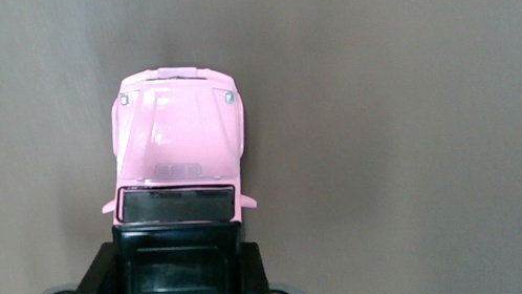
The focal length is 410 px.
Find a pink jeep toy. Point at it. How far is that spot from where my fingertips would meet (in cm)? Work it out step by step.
Where the fingertips would meet: at (179, 263), depth: about 16.4 cm
Pink jeep toy: at (176, 116), depth: about 14.3 cm
Forward = object depth - fingertip depth = 14.3 - 16.4 = -2.1 cm
Right of the fingertips: about 0.1 cm
Down from the fingertips: about -6.0 cm
Total distance = sqrt(forward^2 + right^2 + down^2) = sqrt((-2.1)^2 + 0.1^2 + (-6.0)^2) = 6.4 cm
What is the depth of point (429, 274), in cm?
19.3
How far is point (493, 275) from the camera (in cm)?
19.6
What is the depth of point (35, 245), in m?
0.177
